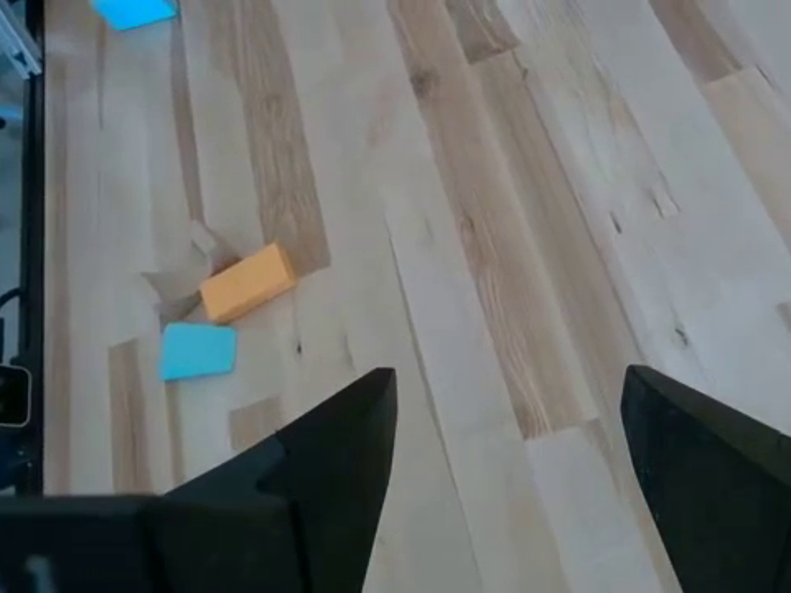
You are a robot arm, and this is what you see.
Input: Seen from the wrist camera, if the arm fetches the light blue block located at (196, 345) and brings it back to the gripper's starting point, is the trip back a move to the left? Answer in JSON.
Output: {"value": "no"}
Input: If this image were projected onto a see-through screen, is the light blue block located at (196, 345) on the right or left for viewers on the projector's side? Answer in JSON.
Output: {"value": "left"}
